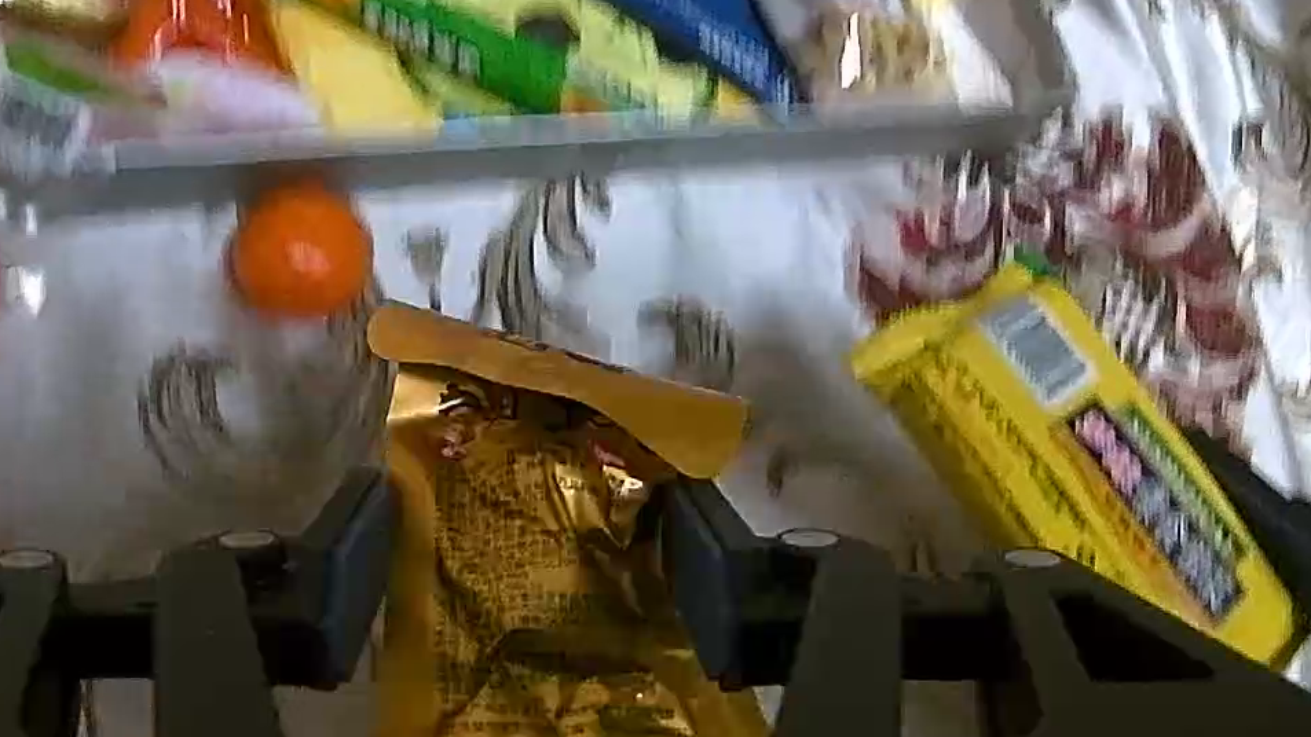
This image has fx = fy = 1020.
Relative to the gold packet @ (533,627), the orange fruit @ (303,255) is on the left in the image.
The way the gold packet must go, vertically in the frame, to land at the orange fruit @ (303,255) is up.
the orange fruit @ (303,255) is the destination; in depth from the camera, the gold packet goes farther
